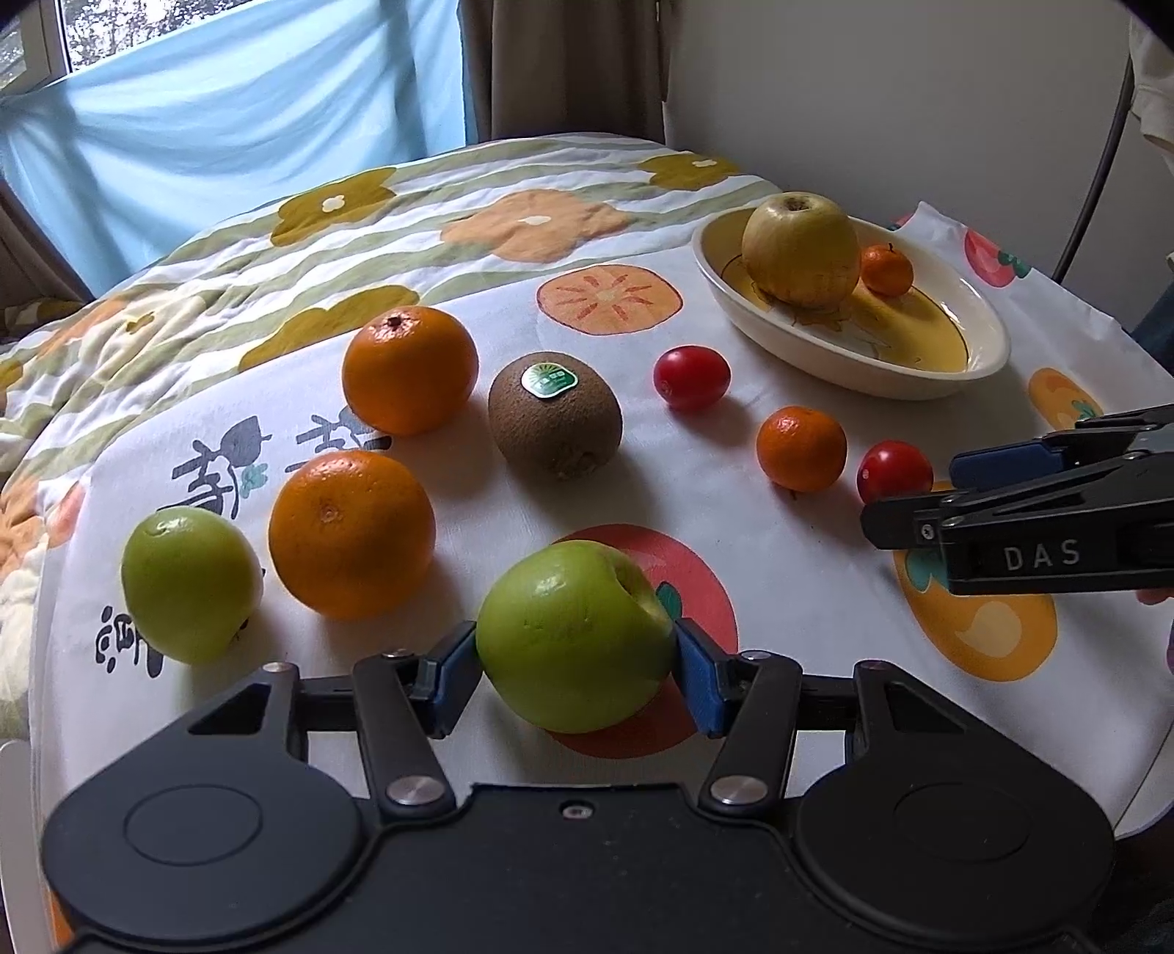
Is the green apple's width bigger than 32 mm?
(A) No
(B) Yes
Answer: (B)
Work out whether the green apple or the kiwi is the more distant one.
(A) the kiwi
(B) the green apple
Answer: (A)
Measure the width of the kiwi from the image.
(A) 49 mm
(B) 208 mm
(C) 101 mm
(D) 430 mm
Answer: (A)
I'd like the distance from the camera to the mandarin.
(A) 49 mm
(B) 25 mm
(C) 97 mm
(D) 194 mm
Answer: (D)
